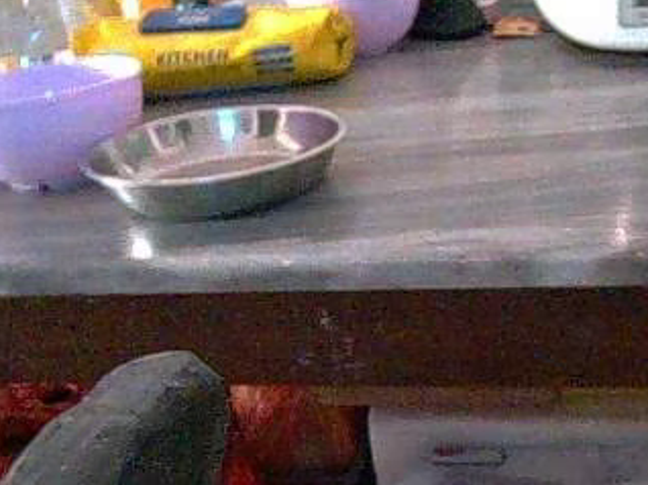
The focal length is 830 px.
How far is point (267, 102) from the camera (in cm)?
70.5
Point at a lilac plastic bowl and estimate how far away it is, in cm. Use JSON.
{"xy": [27, 115], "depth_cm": 49.2}
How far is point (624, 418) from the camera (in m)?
0.989
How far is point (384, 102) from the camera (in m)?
0.669
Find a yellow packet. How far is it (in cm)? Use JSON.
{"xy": [221, 49], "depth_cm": 70.3}
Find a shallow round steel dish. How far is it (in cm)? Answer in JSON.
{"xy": [212, 157], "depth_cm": 54.7}
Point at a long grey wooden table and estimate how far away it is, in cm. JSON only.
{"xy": [606, 174], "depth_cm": 47.4}
